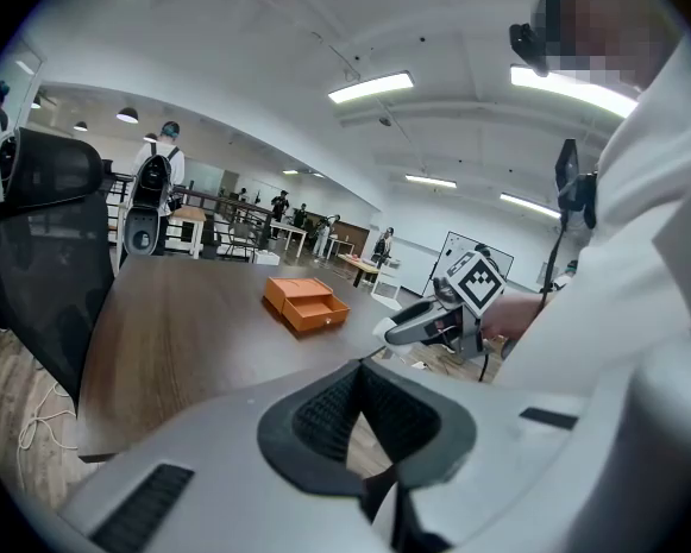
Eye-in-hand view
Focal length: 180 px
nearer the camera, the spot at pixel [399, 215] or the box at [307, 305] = The box at [307, 305]
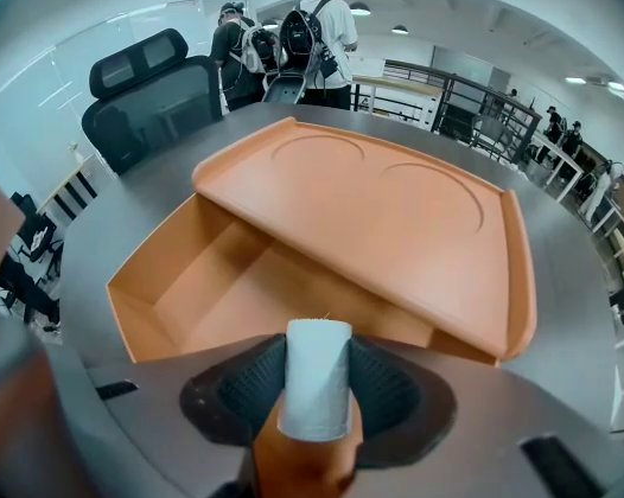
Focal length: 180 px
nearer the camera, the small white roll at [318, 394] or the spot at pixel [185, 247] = The small white roll at [318, 394]
